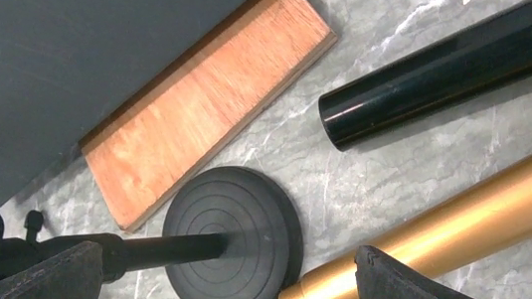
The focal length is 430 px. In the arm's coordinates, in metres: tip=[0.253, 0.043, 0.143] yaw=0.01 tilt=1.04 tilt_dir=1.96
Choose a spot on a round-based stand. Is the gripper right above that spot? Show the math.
Round-based stand: at (231, 204)
Where the gripper would land: (353, 239)
Error right in the picture: about -0.078 m
Error up in the picture: about 0.023 m
Picture right, in the arm's axes = (cos(yaw), sin(yaw)) = (cos(0.01), sin(0.01)) = (1.000, 0.010)
Picture up, in the arm's axes = (-sin(yaw), cos(yaw)) = (-0.010, 1.000)
Move = error right * picture right + error up * picture up = -0.078 * (1.000, 0.010) + 0.023 * (-0.010, 1.000) = (-0.078, 0.022) m
New position = tip + move = (0.253, 0.043) + (-0.078, 0.022) = (0.175, 0.065) m
Distance to move = sqrt((-0.078)^2 + 0.022^2) = 0.081 m
Lined up (within 0.02 m)? 0.081 >= 0.02, so no
